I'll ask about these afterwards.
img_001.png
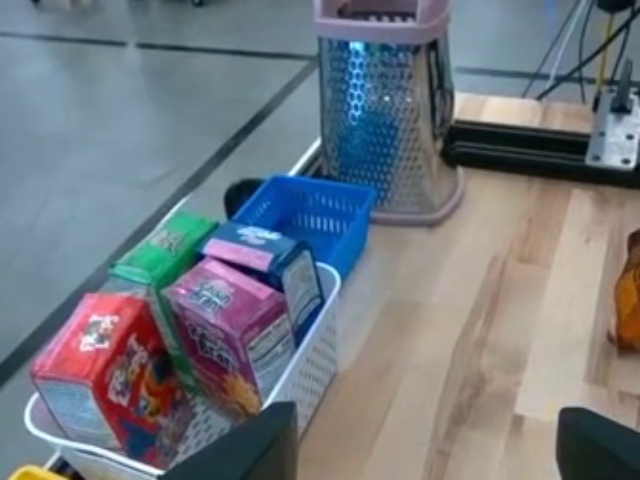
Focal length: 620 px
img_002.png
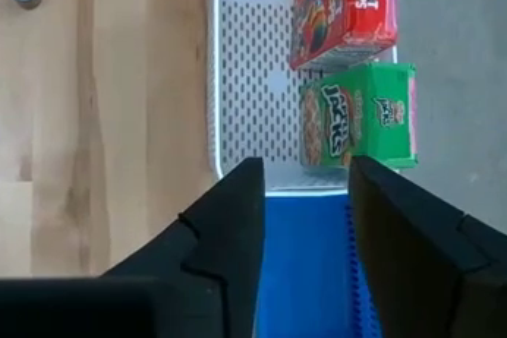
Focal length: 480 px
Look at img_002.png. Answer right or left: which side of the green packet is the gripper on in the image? Left
